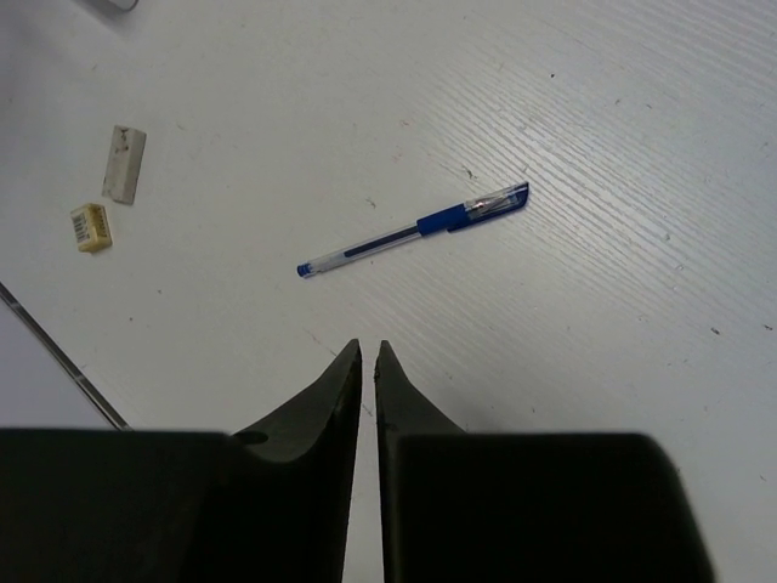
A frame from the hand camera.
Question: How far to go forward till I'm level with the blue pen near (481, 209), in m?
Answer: 0.126 m

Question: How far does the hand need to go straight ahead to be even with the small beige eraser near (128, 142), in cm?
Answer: 22.4 cm

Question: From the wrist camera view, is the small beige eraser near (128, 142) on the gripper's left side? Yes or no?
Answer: yes

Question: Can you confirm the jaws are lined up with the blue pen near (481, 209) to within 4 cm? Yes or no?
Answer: no

